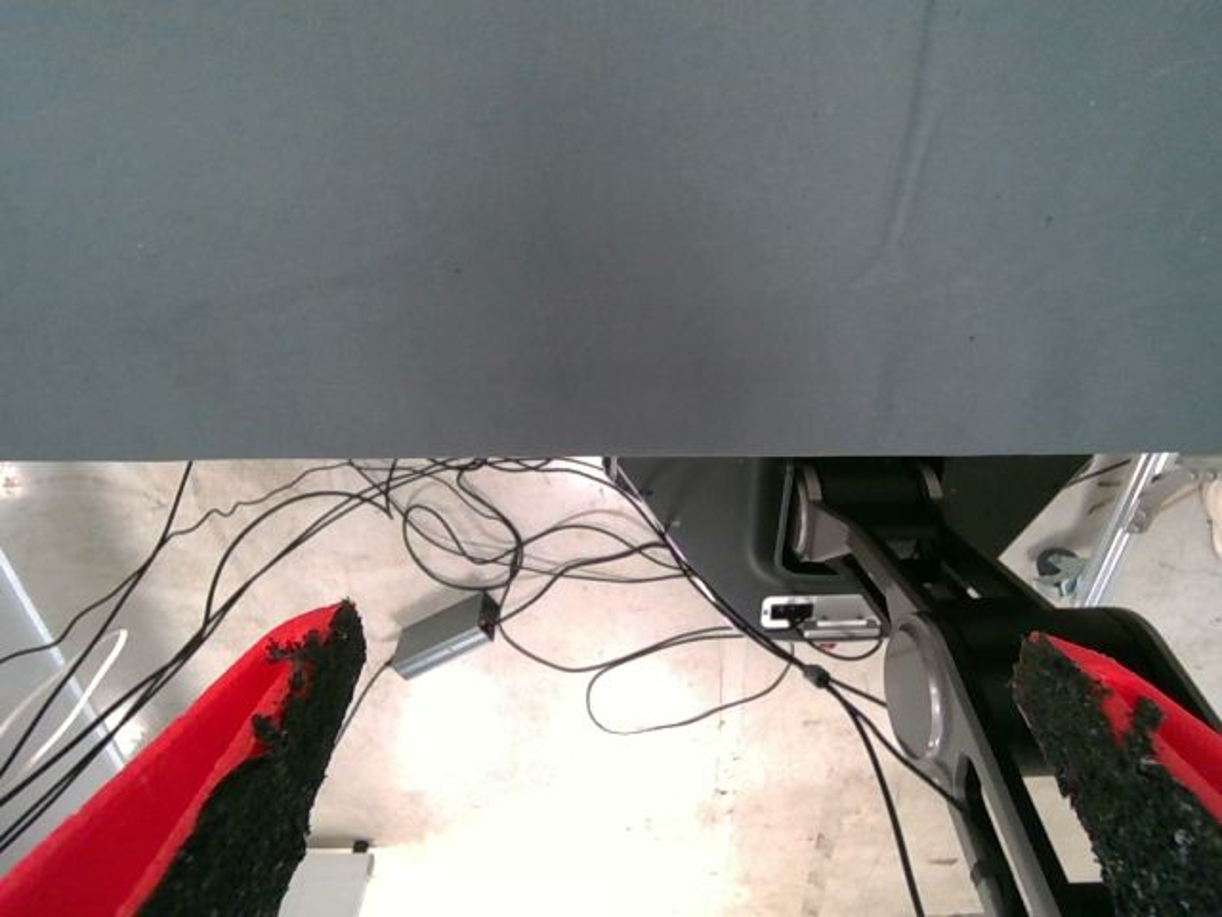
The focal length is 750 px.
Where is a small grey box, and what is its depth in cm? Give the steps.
Position in the image: (464, 625)
Edge pixels: (392, 661), (498, 609)
Apparent size = √((498 - 392)² + (661 - 609)²) = 118 px
Real size ≈ 23.9 cm
Depth = focal length · real size / apparent size = 750 · 23.9 / 118 = 151.9 cm
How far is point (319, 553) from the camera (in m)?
1.424
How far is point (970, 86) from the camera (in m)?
0.196
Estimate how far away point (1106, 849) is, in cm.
7.9
